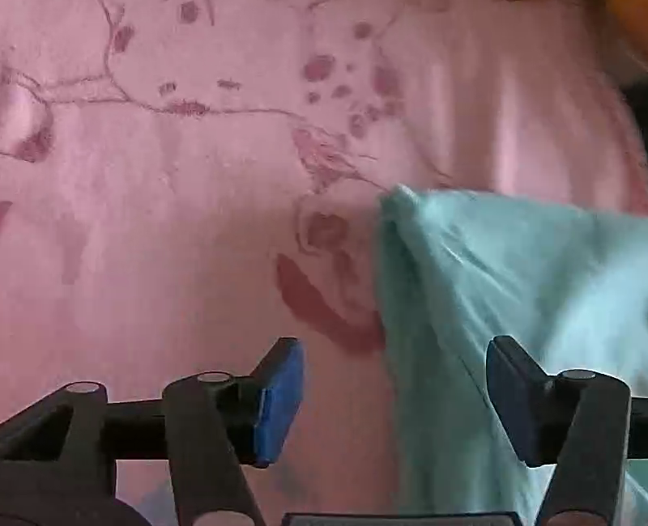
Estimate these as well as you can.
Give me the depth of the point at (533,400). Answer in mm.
About 100 mm

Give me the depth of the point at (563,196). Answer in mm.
About 248 mm

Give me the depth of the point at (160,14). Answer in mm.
About 216 mm

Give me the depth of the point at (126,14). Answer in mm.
About 211 mm

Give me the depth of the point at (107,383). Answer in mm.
About 165 mm

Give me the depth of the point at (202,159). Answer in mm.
About 201 mm

